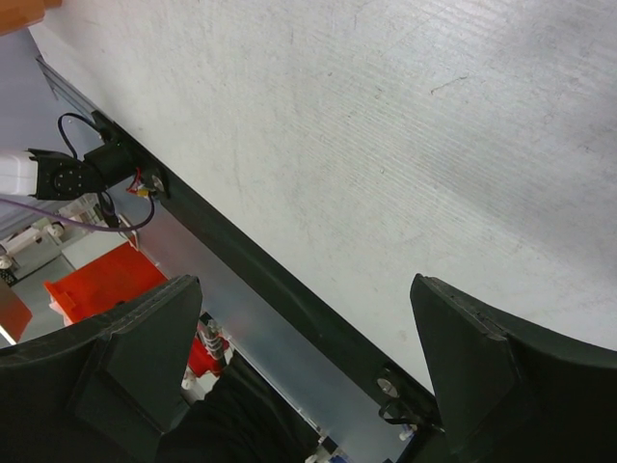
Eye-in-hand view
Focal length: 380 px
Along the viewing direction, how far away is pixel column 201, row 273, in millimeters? Somewhere near 790 mm.
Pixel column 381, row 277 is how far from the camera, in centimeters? 33.1 cm.
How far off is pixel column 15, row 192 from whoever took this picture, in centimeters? 51.3 cm, roughly.
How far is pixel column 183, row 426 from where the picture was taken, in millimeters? About 1117 mm.
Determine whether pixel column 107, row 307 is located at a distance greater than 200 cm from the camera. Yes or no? no
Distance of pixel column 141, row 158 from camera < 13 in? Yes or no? no
